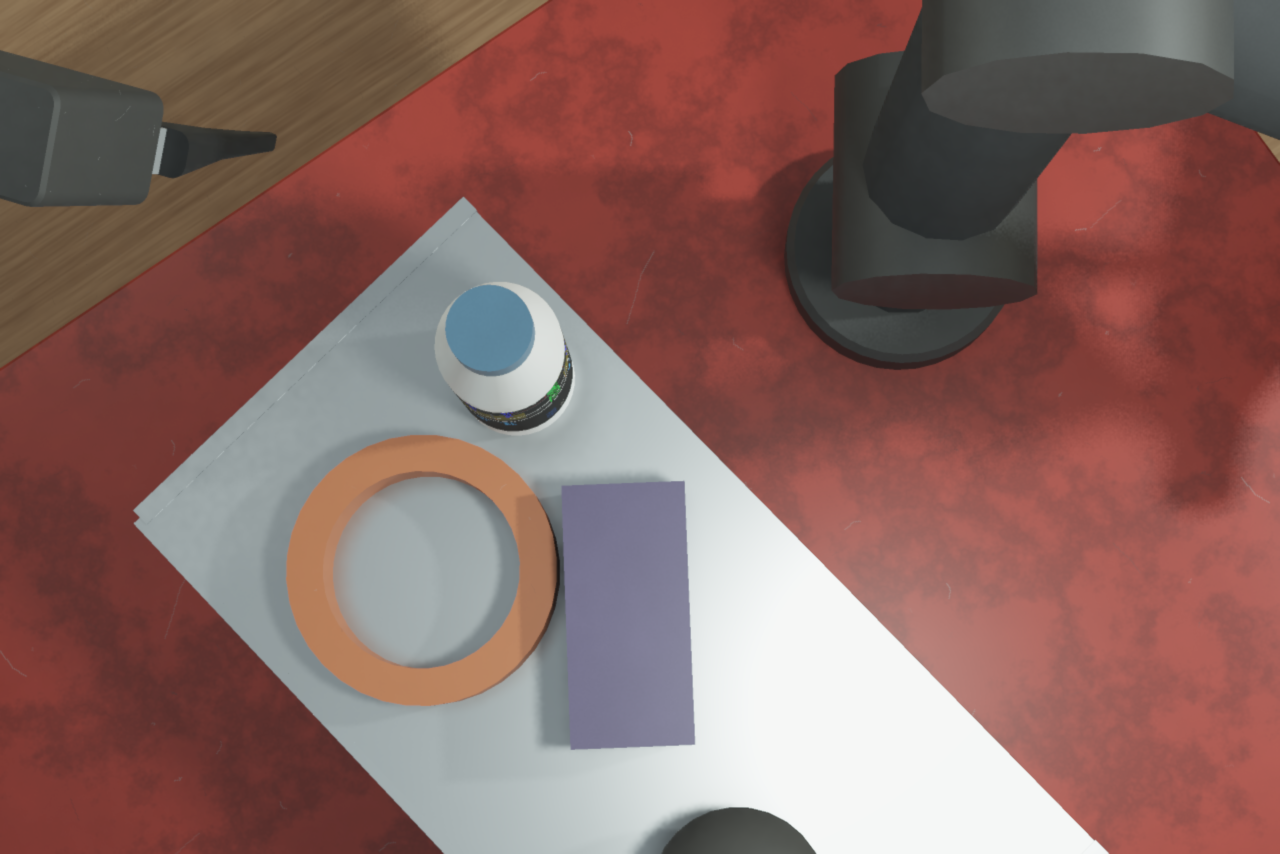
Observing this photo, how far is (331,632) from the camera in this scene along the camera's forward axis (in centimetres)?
83.4

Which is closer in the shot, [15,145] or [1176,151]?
[15,145]

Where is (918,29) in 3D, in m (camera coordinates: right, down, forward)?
(0.099, -0.141, 0.772)

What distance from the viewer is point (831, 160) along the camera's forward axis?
3.817 feet

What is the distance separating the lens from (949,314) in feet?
3.773

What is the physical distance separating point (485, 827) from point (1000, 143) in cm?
32.7

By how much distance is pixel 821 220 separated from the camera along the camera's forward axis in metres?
1.157

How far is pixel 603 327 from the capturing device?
1.188 m

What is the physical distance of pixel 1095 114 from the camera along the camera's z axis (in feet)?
2.242

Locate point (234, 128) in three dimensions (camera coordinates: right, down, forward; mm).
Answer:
(-339, -250, 1821)

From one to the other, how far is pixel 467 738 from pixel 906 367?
0.412m

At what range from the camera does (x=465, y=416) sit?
86.7cm

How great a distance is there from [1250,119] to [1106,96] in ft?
0.170

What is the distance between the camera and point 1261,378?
46.37 inches

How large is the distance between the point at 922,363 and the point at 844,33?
0.632 feet

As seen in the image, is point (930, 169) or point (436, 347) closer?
point (436, 347)

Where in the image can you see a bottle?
(505, 358)

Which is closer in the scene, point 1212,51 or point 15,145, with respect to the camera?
point 1212,51
